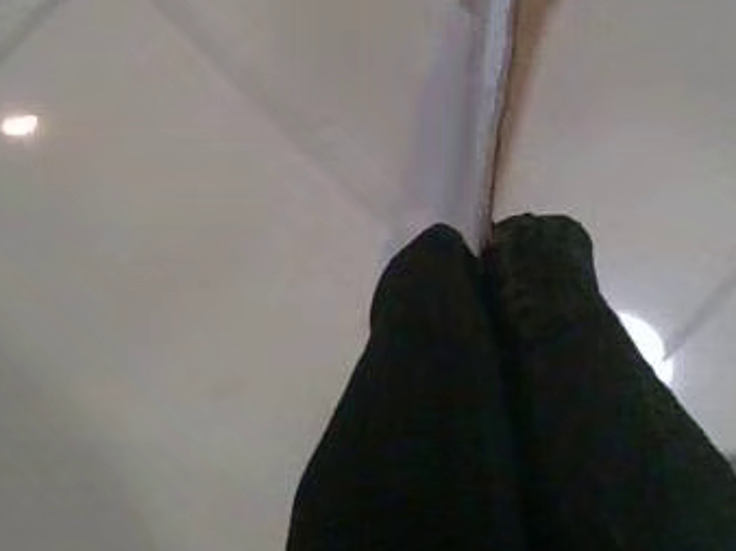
Q1. what is distance of the surface at <129, 38> to the camera
A1. 66.9 centimetres

Q2. Can you see whether the surface at <477, 351> or the surface at <329, 227> is farther from the camera?
A2. the surface at <329, 227>

Q3. Is the surface at <308, 245> nearer than 50 centimetres to the camera or not?
A3. no

Q4. i need the depth for the surface at <713, 251>
A4. 58.6 centimetres

Q5. What is the distance between the camera and the surface at <273, 129>?
A5. 64.1 centimetres

